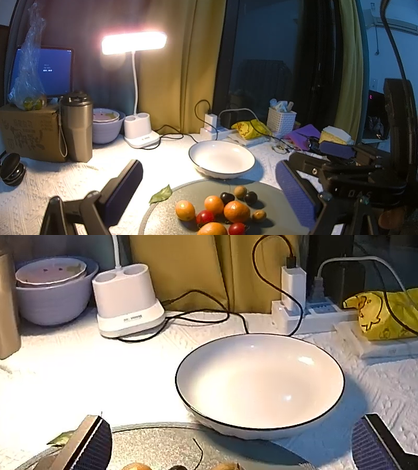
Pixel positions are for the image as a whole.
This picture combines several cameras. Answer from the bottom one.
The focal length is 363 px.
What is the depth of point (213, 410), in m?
0.361
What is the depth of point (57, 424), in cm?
33.6
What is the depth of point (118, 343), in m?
0.495
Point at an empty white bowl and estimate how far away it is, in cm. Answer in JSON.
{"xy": [259, 381], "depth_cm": 40.6}
